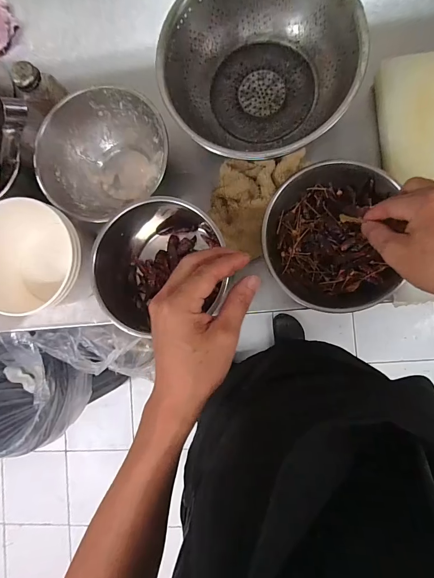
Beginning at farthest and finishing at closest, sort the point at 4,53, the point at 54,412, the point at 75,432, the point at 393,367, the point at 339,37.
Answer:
the point at 75,432, the point at 393,367, the point at 54,412, the point at 4,53, the point at 339,37

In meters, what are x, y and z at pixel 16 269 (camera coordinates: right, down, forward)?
(-0.268, -0.026, 0.468)

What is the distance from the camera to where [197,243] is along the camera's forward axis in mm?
472

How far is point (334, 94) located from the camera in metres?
0.40

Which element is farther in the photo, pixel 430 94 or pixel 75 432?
pixel 75 432

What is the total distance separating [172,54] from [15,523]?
188.0 centimetres

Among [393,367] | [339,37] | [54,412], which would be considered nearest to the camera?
[339,37]

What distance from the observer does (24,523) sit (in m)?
1.52

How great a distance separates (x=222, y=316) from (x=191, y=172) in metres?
0.36

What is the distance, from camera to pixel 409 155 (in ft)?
1.30

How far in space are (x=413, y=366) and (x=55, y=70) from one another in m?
1.33

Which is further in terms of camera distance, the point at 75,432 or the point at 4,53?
the point at 75,432

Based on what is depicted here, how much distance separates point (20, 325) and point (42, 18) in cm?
47.4

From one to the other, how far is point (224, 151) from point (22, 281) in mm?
326

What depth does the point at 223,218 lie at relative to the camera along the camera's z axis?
439 mm

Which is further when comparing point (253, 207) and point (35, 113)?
point (35, 113)

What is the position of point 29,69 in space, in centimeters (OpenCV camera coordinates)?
(-22.9, -27.1, 42.6)

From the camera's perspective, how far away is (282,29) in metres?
0.42

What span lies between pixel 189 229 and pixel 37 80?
0.862ft

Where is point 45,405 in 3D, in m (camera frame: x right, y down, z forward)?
(-0.412, 0.283, 0.836)

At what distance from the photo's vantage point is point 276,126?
0.43m

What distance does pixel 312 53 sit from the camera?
1.374 feet

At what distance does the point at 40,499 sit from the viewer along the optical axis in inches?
61.89
